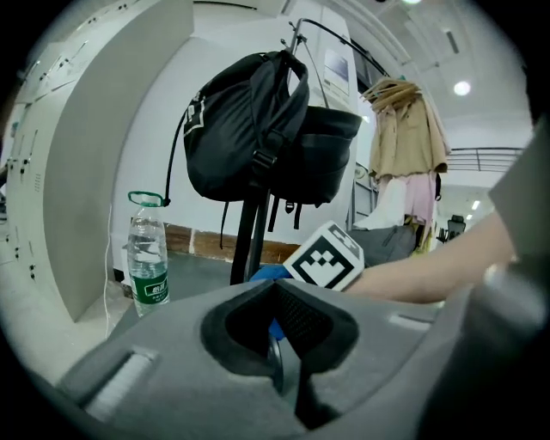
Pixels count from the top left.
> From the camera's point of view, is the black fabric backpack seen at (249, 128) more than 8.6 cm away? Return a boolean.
true
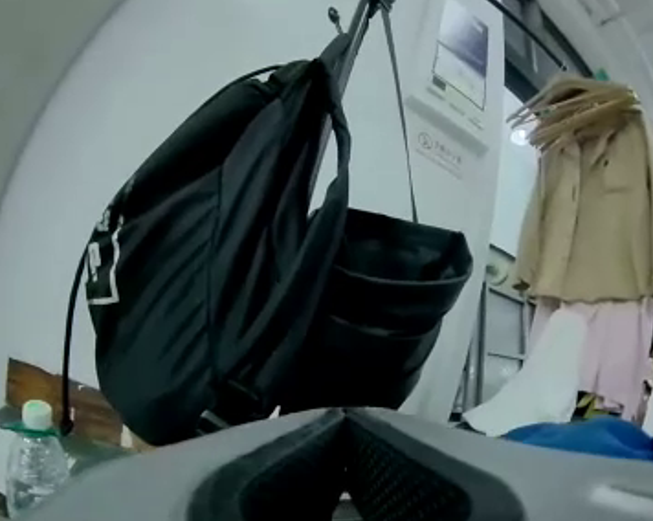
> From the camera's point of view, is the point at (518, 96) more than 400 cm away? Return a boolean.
false
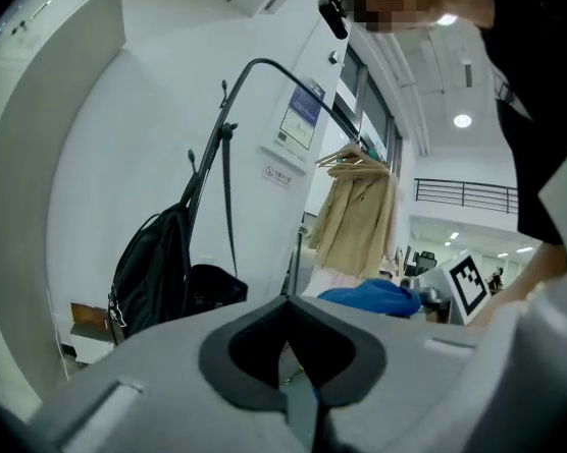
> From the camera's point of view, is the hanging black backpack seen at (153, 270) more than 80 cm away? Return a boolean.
false
